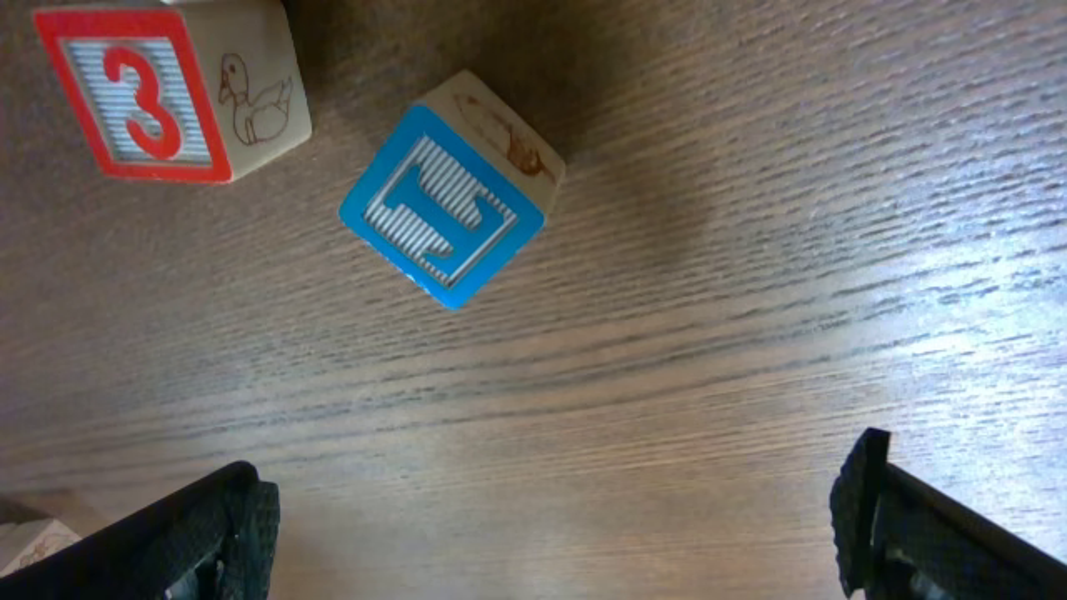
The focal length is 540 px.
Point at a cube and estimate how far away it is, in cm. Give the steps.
Pixel: (450, 199)
Endpoints: (392, 135), (522, 244)
Size in the image = √((522 − 392)² + (244 − 135)²) = 170 px
True size ≈ 2.9 cm
Depth = focal length × true size / size in the image = 540 × 2.9 / 170 = 9.2 cm
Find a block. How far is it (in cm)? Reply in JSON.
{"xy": [179, 74], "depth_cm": 9.3}
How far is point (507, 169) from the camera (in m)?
0.093
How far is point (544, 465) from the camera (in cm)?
17.7
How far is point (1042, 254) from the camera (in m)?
0.113
